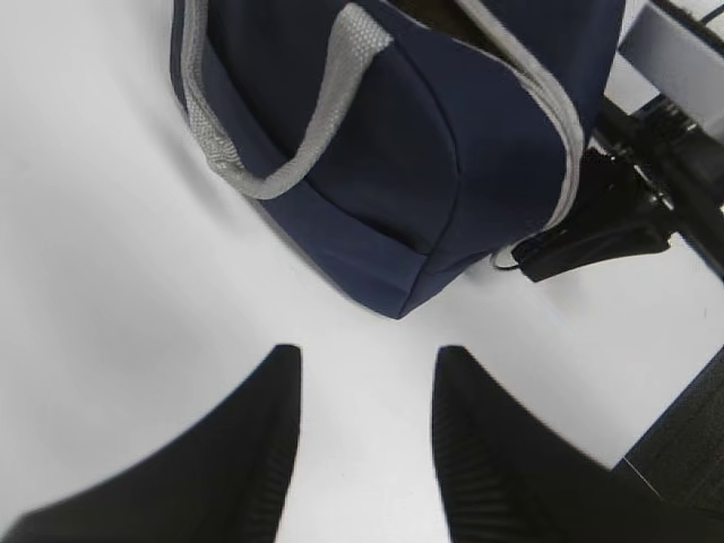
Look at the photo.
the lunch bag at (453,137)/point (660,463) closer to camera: lunch bag at (453,137)
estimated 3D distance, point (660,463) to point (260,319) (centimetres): 115.9
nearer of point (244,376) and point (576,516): point (576,516)
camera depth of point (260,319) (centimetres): 31.8
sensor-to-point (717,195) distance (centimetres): 21.4
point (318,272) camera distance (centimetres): 33.2
